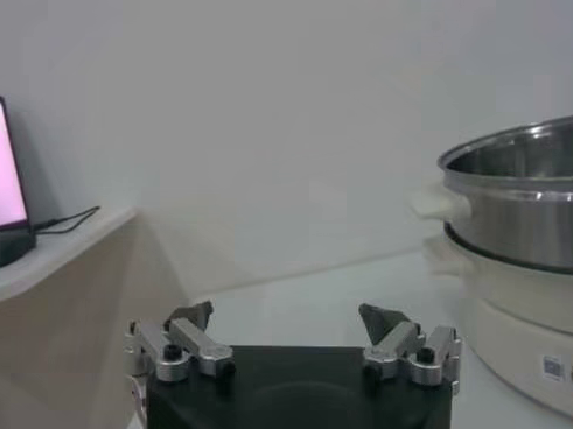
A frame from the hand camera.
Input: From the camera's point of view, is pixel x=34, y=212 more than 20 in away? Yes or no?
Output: yes
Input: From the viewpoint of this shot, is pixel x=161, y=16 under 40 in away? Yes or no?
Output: yes
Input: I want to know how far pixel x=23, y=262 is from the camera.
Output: about 19.2 in
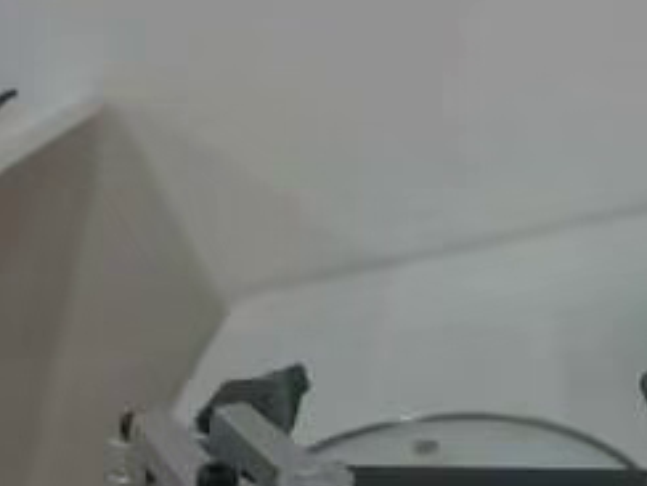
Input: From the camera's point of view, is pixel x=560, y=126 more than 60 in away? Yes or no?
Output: no
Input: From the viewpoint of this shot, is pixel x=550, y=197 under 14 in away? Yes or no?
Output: no
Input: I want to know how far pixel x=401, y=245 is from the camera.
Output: about 30.1 in
